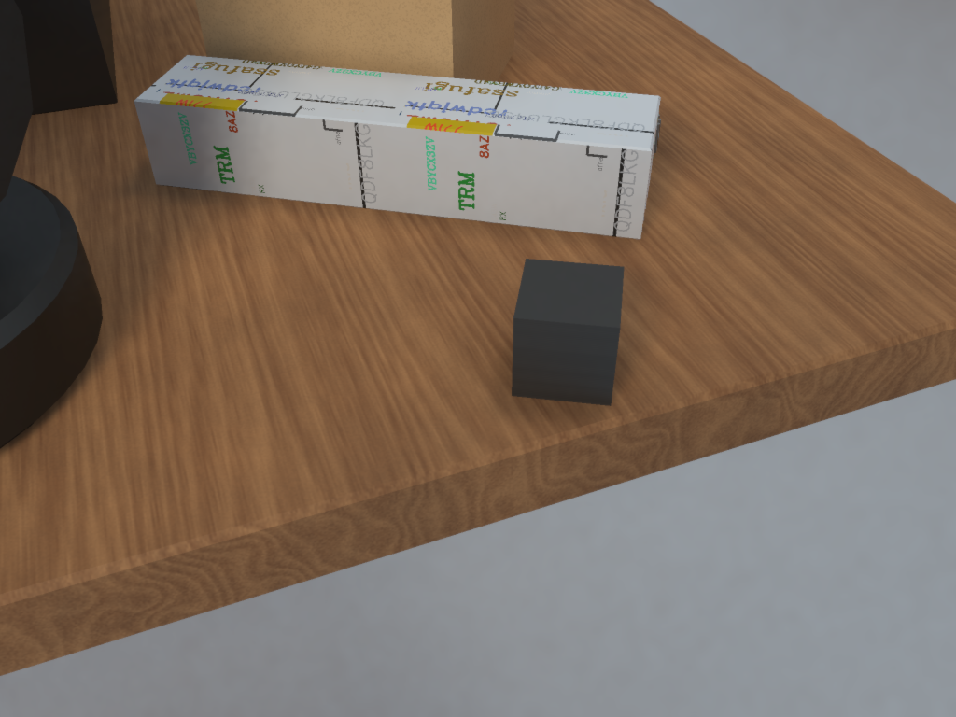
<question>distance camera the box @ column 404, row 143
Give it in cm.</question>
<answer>32.9</answer>
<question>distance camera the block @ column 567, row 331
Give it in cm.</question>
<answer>25.2</answer>
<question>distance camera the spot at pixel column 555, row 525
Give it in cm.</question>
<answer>141.9</answer>
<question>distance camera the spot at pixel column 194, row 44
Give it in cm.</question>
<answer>47.7</answer>
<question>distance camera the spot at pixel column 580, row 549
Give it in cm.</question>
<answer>138.3</answer>
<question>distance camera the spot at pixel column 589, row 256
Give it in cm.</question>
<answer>32.6</answer>
